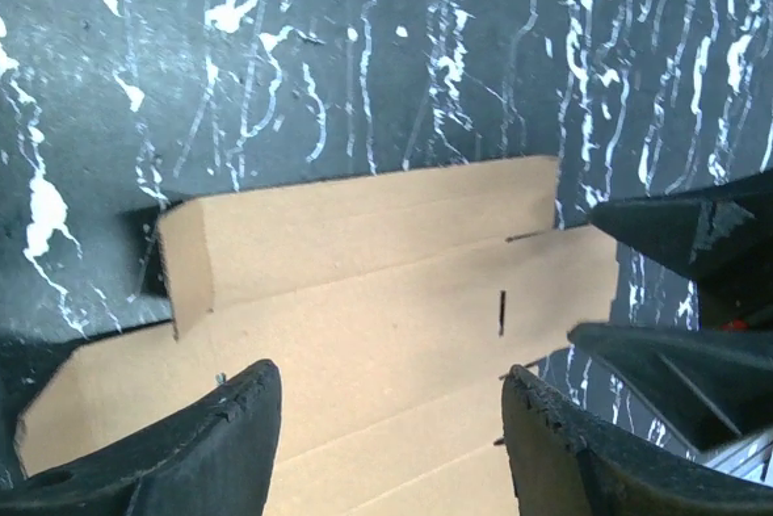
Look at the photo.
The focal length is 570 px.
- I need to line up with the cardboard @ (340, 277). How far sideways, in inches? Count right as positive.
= -1.0
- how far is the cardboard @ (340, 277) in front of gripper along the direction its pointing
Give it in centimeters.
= 10.4
